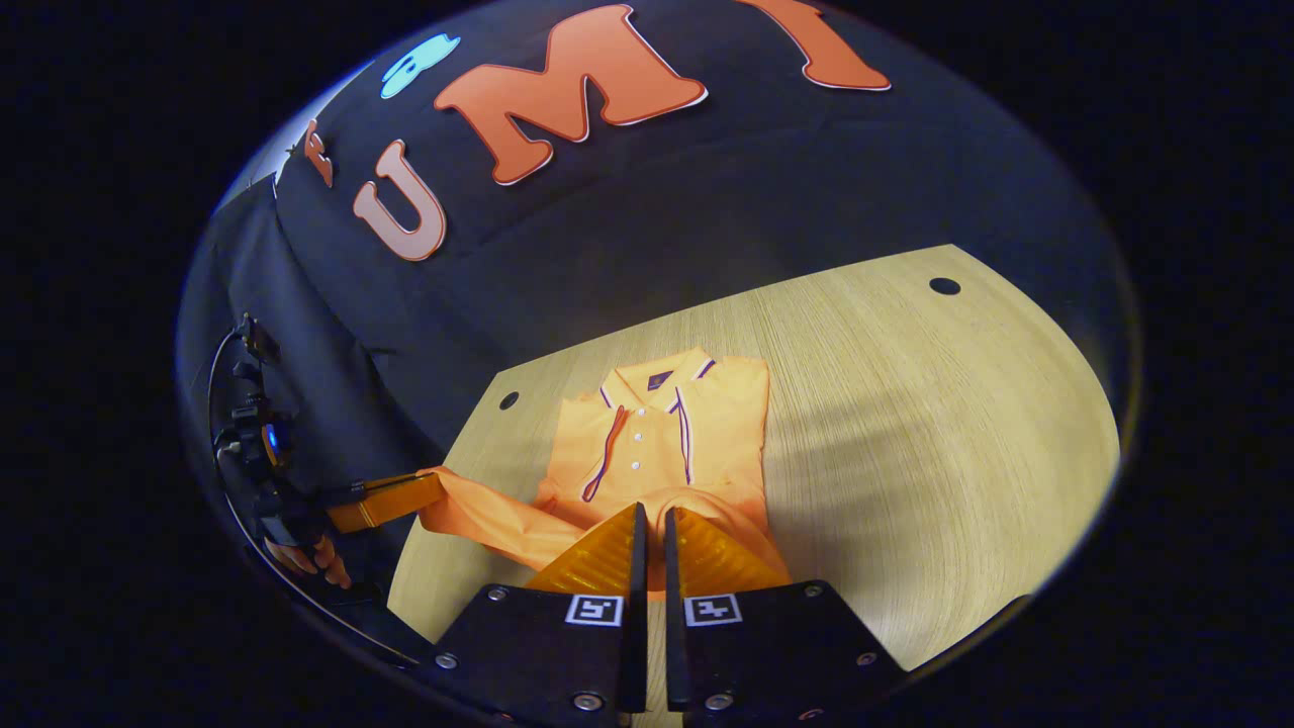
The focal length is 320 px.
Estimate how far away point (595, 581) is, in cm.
8.2
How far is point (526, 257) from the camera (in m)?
0.534
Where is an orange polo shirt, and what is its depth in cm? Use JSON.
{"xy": [658, 443], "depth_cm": 37.4}
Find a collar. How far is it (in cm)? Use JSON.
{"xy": [671, 370], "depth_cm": 47.8}
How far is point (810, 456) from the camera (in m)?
0.270
